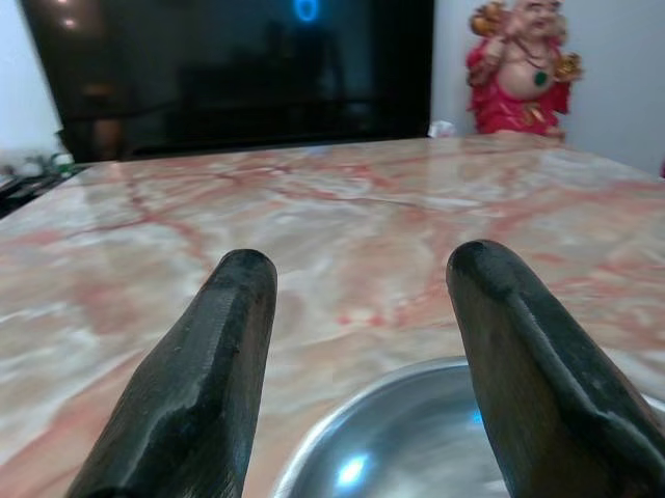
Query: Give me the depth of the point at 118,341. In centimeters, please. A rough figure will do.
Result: 30
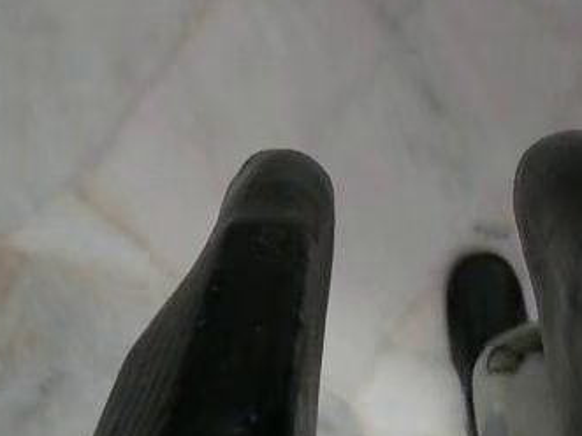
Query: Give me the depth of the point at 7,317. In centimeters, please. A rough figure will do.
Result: 71
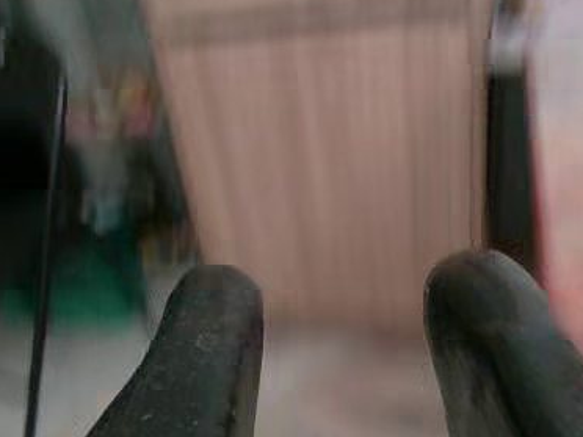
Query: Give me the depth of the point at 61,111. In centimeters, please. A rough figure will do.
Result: 107
